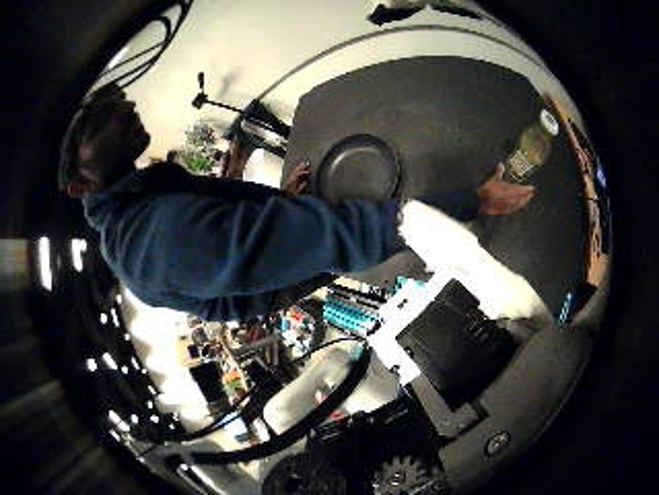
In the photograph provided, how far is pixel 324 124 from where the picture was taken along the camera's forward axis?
564mm

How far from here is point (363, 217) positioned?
0.728 ft

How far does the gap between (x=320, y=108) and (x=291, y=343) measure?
5.829 ft

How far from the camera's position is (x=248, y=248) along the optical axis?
0.16 metres

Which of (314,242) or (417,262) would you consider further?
(417,262)

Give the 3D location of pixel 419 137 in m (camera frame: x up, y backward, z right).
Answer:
(0.303, -0.356, 0.258)

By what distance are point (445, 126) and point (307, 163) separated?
0.50 meters

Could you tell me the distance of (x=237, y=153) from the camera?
3.594 feet

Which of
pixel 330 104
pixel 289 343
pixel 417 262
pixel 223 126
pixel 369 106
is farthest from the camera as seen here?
pixel 289 343

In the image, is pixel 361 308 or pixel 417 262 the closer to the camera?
pixel 417 262

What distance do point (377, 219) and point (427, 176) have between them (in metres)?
0.27

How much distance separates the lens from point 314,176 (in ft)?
1.92

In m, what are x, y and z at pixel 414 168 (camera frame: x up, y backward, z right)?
(0.205, -0.371, 0.235)

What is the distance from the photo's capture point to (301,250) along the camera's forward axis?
19.5cm

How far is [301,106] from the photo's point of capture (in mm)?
663

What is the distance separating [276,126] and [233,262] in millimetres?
1074

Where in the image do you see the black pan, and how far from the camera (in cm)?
(359, 168), 46.9 cm

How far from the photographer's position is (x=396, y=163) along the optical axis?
14.07 inches
